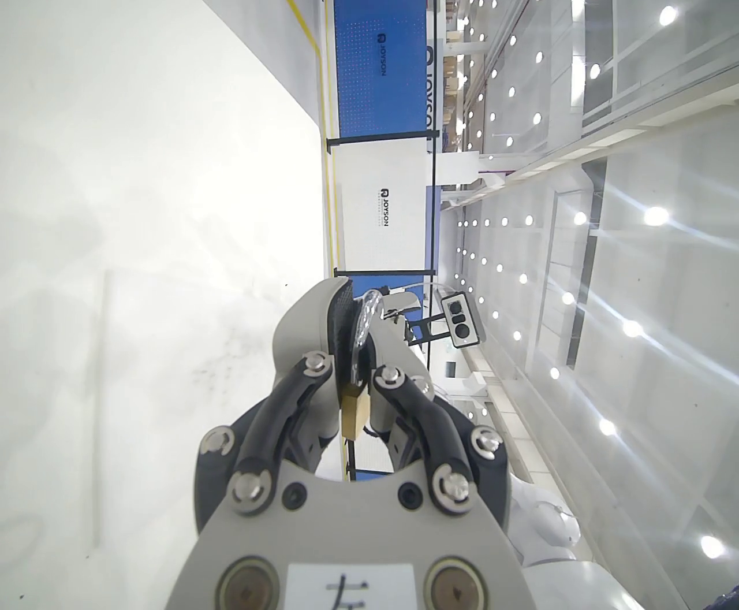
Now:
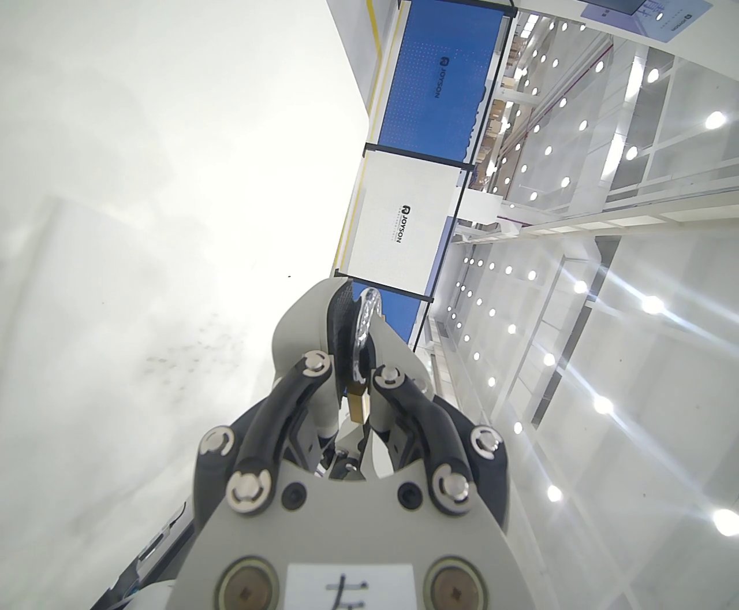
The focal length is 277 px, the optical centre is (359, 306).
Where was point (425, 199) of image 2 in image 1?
[400, 177]
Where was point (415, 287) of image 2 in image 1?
[414, 264]
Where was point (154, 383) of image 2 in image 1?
[202, 390]
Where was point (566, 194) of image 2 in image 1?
[541, 131]
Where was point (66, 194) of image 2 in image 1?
[108, 264]
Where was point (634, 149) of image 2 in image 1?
[596, 66]
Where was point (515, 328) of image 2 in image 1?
[526, 277]
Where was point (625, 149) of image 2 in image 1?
[587, 69]
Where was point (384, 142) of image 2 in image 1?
[346, 134]
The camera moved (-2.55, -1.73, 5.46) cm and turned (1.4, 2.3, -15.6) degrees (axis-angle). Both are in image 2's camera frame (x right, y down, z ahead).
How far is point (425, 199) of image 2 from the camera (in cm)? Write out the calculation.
Match in image 1: (400, 177)
Lens distortion: small
Corrected for the turn = (400, 177) rotated by (-1.4, -2.3, 15.6) degrees = (420, 200)
Parallax in x = 420 - 425 = -5 px, too small to triangulate
Estimated depth ≈ 300.0 cm
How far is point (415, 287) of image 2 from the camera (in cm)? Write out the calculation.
Match in image 1: (414, 264)
Lens distortion: small
Corrected for the turn = (414, 264) rotated by (-1.4, -2.3, 15.6) degrees = (411, 286)
Parallax in x = 411 - 415 = -4 px, too small to triangulate
Estimated depth ≈ 330.0 cm
